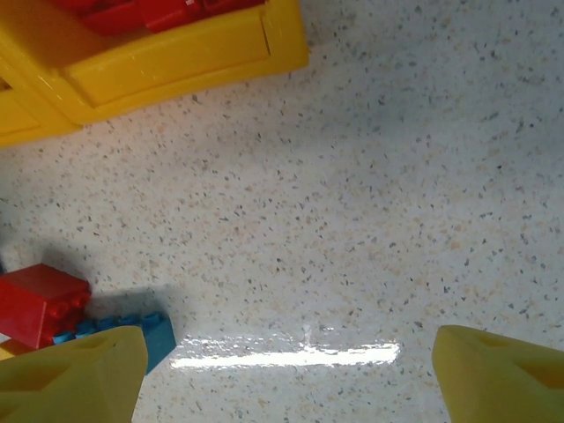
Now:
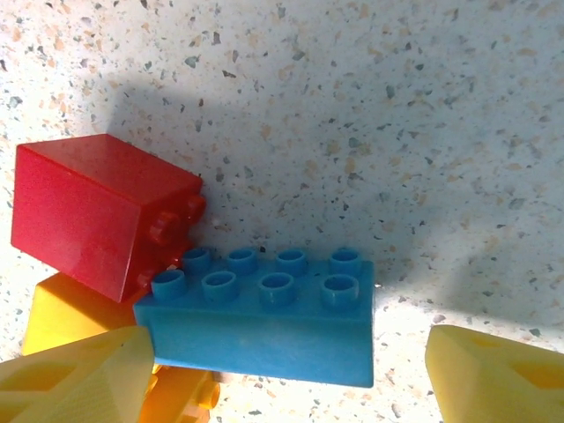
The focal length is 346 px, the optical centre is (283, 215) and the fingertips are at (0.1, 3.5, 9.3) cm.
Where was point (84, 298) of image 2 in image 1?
[19, 349]
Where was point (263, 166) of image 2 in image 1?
[114, 274]
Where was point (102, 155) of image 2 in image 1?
[34, 277]
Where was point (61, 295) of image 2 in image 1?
[8, 350]
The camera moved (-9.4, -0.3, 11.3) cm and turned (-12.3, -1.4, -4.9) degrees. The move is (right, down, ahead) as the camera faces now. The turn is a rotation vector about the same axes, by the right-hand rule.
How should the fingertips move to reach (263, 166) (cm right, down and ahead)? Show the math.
Same point in image 1: (114, 274)
Lens distortion: small
Corrected for the turn = (114, 274) rotated by (12.3, 1.4, 4.9) degrees = (125, 185)
Shift in x = 125 - 263 = -138 px
Pixels from centre = 125 - 283 = -158 px
Depth = (focal length * move right - pixels from centre * move ahead) / shift = (346 * (-9.4) - (-158) * 11.3) / (-138) = (-3252.4 - (-1785.4)) / (-138) = -1467 / (-138) = 10.6 cm
Right of the camera = (x - centre x) * depth / focal length = (263 - 283) * 10.6 / 346 = -0.6 cm
Down from the camera = (y - centre y) * depth / focal length = (166 - 215) * 10.6 / 346 = -1.5 cm
Offset = (right, down, depth) - fingertips = (-0.6, -1.5, 10.6) - (0.1, 3.5, 9.3) = (-0.7, -5.0, 1.3) cm
Would the fingertips close on that exact spot? no
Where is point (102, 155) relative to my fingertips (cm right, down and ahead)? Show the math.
Same point in image 1: (34, 277)
Lens distortion: small
Corrected for the turn = (34, 277) rotated by (12.3, 1.4, 4.9) degrees = (48, 181)
Shift in x = 48 - 102 = -54 px
Pixels from centre = 48 - 283 = -235 px
Depth = (focal length * move right - pixels from centre * move ahead) / shift = (346 * (-9.4) - (-235) * 11.3) / (-54) = (-3252.4 - (-2655.5)) / (-54) = -596.9 / (-54) = 11.1 cm
Right of the camera = (x - centre x) * depth / focal length = (102 - 283) * 11.1 / 346 = -5.8 cm
Down from the camera = (y - centre y) * depth / focal length = (155 - 215) * 11.1 / 346 = -1.9 cm
Offset = (right, down, depth) - fingertips = (-5.8, -1.9, 11.1) - (0.1, 3.5, 9.3) = (-5.9, -5.4, 1.8) cm
Would the fingertips close on that exact spot? no
